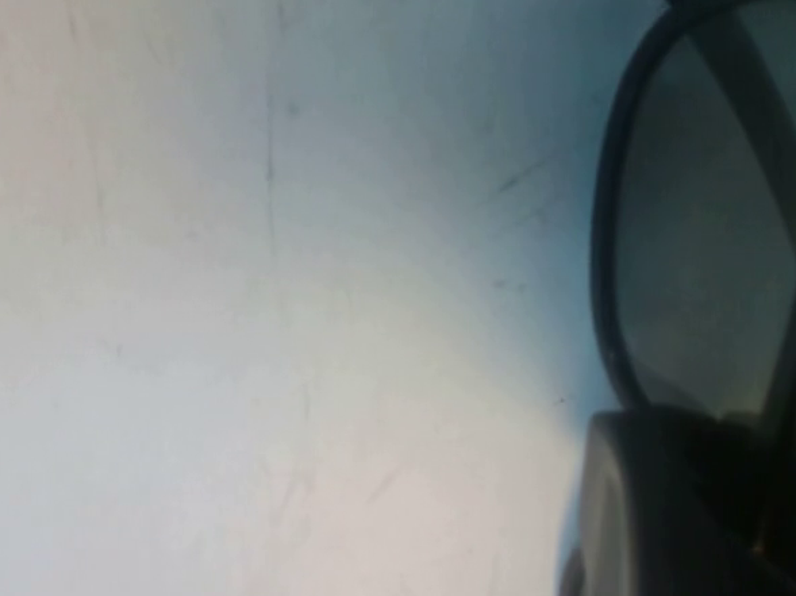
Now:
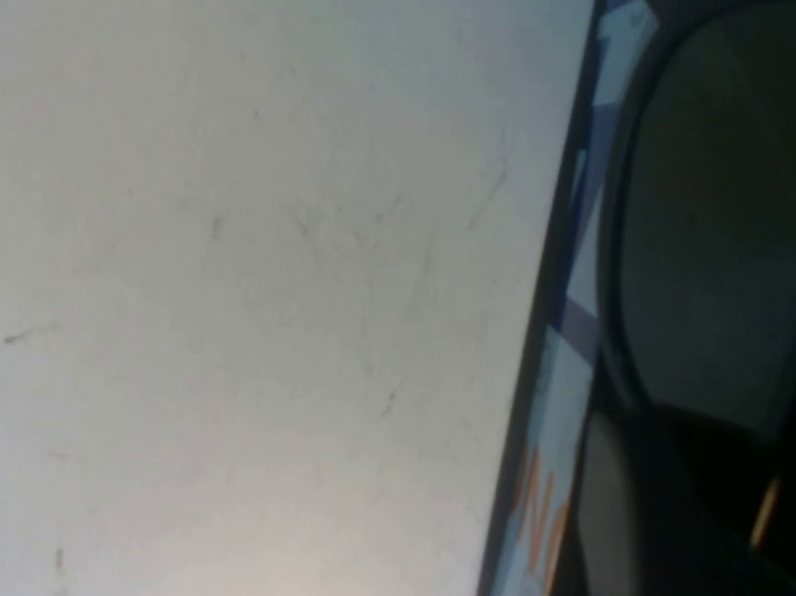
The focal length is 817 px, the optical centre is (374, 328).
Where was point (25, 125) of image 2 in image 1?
out of view
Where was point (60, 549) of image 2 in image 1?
out of view
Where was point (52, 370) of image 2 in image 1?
out of view
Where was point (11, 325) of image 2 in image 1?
out of view
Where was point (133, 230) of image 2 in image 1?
out of view
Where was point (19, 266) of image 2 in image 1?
out of view
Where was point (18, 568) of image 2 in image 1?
out of view
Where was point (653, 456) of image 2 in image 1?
on the gripper
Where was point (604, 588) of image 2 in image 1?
on the gripper
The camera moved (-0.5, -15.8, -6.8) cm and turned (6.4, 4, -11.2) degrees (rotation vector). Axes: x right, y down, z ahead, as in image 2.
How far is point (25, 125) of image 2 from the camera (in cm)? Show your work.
Same point in image 1: out of view, so can't triangulate
Depth by eye ≈ 15.4 cm
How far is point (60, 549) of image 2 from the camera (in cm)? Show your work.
Same point in image 1: out of view, so can't triangulate
Depth by eye ≈ 16.9 cm
